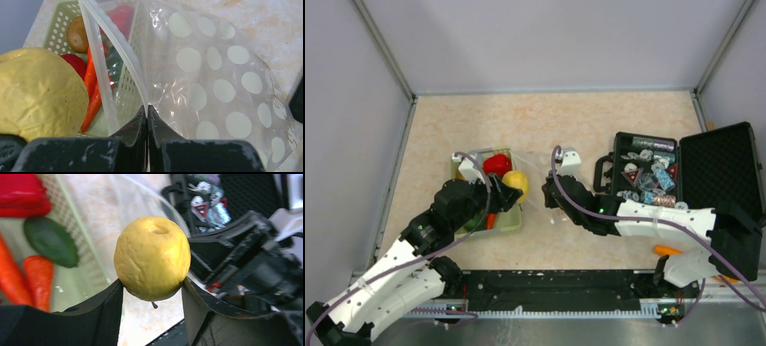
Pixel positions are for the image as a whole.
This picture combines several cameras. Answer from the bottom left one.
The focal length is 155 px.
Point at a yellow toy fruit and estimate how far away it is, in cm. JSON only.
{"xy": [151, 258], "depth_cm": 11.1}
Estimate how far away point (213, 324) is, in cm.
6.8
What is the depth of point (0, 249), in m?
0.212
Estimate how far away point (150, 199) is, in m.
0.441
